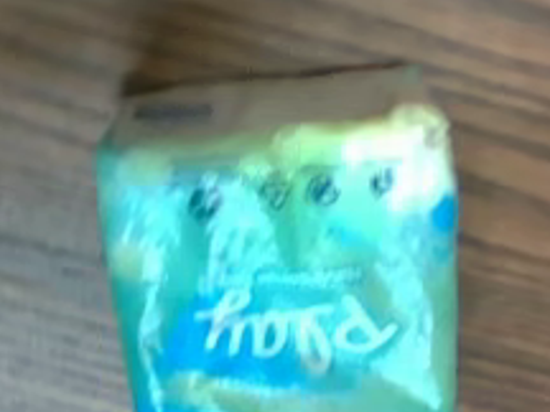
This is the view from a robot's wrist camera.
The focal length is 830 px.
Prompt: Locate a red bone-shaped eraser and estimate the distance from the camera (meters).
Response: I don't see a red bone-shaped eraser.

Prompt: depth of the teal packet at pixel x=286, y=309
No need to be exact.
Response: 0.11 meters

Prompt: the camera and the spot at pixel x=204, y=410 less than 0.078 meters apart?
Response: No

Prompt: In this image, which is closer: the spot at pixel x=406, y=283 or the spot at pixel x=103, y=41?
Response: The spot at pixel x=406, y=283

